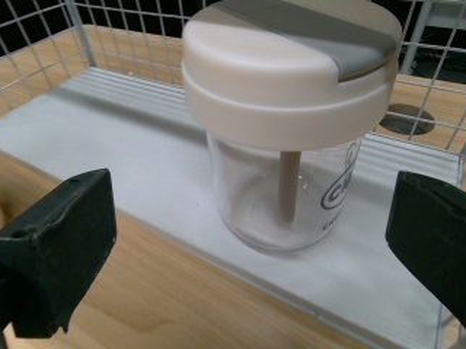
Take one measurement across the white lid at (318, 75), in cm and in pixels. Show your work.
True size ≈ 7.3 cm
Opposite edges: (184, 75), (393, 75)
Apparent size = 393 - 184 = 209 px
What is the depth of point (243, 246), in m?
0.183
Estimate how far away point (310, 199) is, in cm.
13.9
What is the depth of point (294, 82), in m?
0.094
